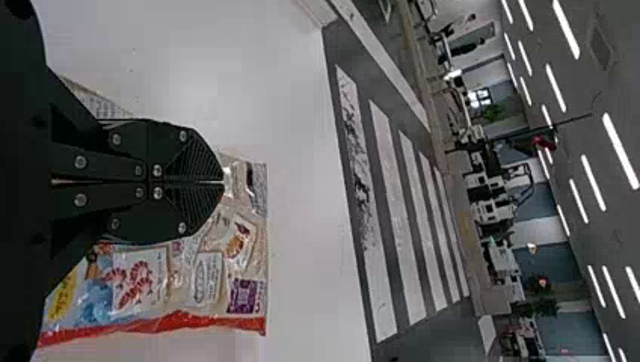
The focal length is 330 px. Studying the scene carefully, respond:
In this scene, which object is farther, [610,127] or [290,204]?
[610,127]

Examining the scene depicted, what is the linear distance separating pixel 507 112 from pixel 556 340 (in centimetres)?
831.5

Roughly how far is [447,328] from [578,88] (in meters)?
5.293

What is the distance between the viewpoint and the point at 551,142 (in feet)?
18.270

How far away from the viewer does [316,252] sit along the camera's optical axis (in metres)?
0.454

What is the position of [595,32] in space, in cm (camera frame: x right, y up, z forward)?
(386.6, 211.0, 465.5)

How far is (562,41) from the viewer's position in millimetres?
6235

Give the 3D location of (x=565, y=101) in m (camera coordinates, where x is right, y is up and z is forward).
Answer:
(5.339, 1.734, 7.225)

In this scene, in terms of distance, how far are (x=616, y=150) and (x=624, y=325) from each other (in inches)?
228.24

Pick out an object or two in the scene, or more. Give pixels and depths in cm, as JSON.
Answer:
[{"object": "red-edged snack bag", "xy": [203, 290], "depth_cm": 22.8}]

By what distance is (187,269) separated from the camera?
0.218 metres

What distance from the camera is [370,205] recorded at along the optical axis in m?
2.726

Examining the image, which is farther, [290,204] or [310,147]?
[310,147]

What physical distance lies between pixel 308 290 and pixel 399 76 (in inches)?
208.23

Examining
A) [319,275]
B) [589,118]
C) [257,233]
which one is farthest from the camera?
[589,118]

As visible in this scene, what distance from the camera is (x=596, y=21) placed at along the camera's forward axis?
4556 mm

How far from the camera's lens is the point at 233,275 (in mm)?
252

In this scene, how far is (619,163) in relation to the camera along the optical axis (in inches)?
207.00
